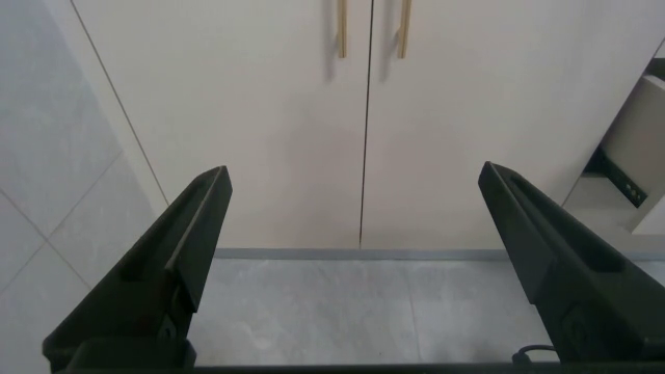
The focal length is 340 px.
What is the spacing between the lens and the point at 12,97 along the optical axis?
1.370 ft

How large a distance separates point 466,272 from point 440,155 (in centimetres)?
40.7

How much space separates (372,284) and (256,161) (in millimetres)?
444

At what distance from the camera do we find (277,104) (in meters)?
0.566

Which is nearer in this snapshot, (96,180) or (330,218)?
(96,180)

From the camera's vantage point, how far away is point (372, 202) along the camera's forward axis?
2.356 ft

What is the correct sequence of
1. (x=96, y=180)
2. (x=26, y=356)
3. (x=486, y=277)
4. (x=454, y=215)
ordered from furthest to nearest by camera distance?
1. (x=486, y=277)
2. (x=454, y=215)
3. (x=96, y=180)
4. (x=26, y=356)

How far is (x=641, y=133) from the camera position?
53.0 centimetres

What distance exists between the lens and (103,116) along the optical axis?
578mm

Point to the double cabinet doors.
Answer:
[363,114]

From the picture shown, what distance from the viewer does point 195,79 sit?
0.538 metres

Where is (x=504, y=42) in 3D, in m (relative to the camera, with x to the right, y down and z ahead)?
(0.247, -0.215, 0.485)

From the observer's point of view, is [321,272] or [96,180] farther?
[321,272]

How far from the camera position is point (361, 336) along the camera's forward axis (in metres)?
0.779

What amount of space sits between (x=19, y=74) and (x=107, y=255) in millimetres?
312

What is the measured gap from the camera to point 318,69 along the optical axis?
524mm

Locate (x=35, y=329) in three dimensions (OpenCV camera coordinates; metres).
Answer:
(-0.402, 0.188, 0.451)

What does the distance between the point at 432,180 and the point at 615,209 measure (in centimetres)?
40.0
